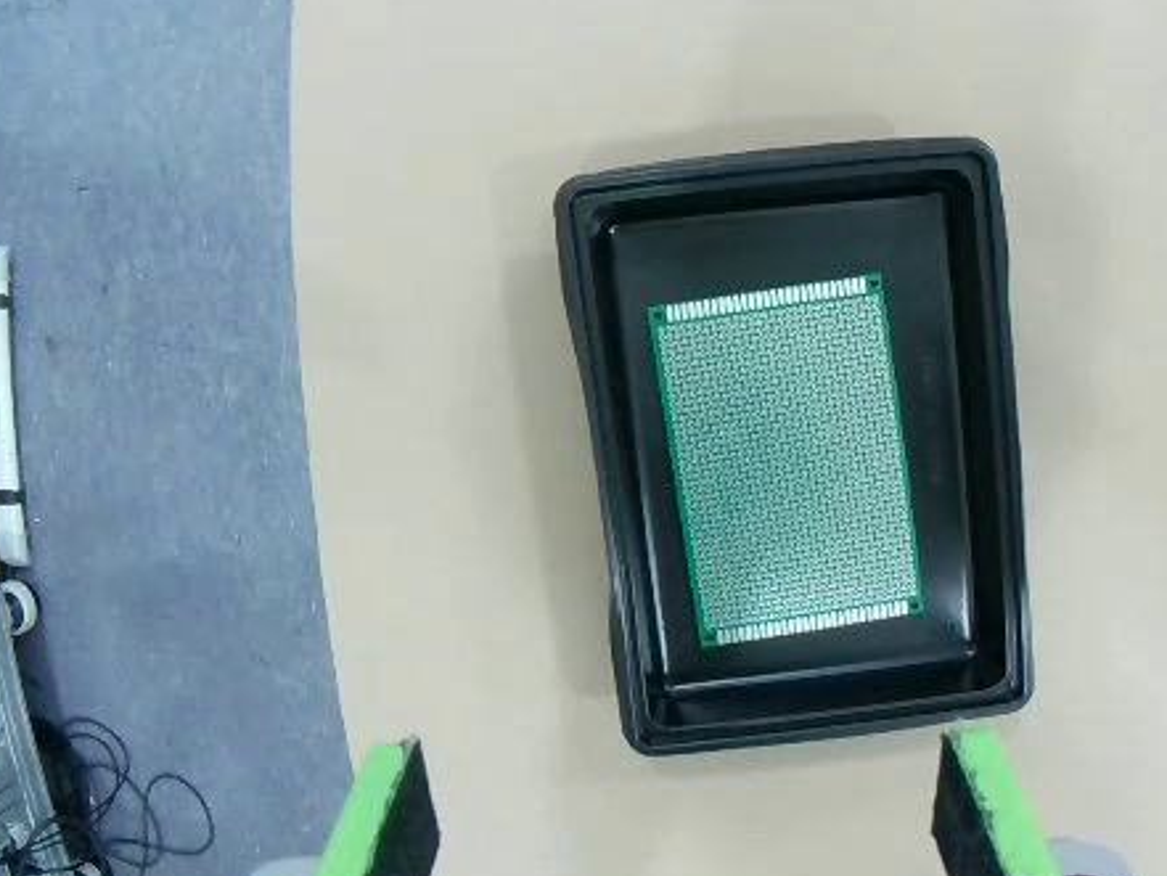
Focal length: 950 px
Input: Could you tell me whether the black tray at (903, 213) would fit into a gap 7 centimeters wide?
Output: No.
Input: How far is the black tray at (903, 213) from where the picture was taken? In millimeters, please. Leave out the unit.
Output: 307
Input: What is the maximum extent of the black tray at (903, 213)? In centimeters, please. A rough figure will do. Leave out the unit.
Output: 19
